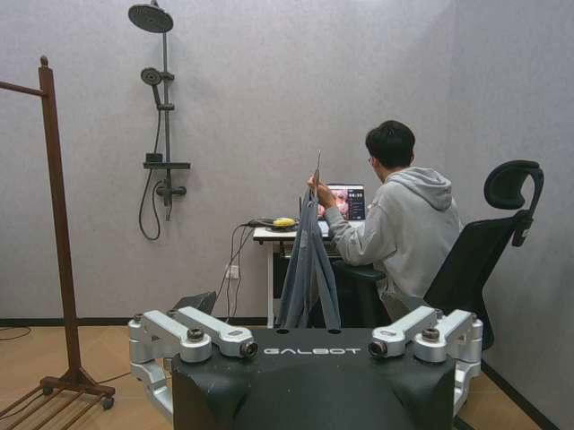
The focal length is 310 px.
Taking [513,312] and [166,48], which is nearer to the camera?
[513,312]

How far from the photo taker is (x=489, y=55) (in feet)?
5.280

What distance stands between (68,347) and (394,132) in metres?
1.692

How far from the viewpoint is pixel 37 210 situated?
197.0 centimetres

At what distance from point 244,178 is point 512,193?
138.5 cm

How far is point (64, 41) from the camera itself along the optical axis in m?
1.863

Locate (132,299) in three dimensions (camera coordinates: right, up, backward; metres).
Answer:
(-1.006, -0.563, -2.027)

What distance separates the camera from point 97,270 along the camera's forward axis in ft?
6.574

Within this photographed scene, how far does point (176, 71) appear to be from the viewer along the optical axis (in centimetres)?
188.6

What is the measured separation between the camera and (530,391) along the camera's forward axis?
52.77 inches

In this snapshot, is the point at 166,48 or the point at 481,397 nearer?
the point at 481,397

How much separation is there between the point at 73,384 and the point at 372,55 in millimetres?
2379

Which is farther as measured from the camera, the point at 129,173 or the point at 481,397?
the point at 129,173

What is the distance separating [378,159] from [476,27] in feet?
3.876

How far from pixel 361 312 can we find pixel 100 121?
1885mm

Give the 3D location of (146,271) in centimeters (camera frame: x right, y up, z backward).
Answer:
(-90.2, -37.5, -200.8)

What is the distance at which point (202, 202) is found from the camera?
6.461ft

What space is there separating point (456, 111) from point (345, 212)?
0.927 meters

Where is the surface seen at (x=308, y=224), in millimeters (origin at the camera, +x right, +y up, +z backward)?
(90, -37, -1180)

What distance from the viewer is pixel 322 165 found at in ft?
6.288

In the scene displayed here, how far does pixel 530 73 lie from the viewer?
4.484 ft
